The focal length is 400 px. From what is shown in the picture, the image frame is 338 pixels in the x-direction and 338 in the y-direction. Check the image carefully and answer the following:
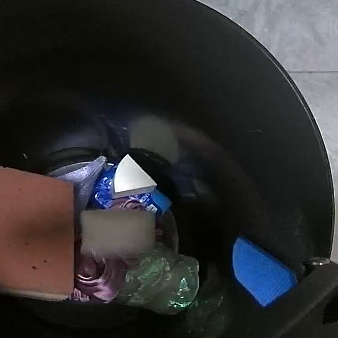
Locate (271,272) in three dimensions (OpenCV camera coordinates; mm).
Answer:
(32, 32, 115)

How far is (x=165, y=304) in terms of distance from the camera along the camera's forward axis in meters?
0.318

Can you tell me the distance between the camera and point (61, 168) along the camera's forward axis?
40.0 cm

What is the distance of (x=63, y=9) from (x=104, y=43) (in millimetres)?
40

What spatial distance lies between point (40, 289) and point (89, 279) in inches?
1.77

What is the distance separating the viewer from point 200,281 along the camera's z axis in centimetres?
32.8

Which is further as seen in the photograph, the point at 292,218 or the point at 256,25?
the point at 256,25

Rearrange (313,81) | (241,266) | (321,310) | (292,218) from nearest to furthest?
(321,310) < (241,266) < (292,218) < (313,81)

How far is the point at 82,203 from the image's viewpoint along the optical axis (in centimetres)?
37.8

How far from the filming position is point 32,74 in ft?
0.775

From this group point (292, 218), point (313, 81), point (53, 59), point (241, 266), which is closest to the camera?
point (241, 266)

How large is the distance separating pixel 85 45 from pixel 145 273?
18.6 cm

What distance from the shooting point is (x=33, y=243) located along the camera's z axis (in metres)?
0.292

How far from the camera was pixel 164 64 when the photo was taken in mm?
245

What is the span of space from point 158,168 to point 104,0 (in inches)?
8.75

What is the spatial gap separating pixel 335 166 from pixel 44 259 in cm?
39.4

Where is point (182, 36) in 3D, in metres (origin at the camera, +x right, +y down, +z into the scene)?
(0.009, -0.074, 0.215)

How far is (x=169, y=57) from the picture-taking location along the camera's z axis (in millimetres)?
235

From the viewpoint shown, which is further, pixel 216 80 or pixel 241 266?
pixel 216 80

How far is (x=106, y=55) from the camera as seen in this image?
0.800 ft

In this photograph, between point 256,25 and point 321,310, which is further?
point 256,25

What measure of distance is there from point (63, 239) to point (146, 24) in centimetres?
18.5

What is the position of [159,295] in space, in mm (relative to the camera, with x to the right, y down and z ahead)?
(-6, 105, 316)
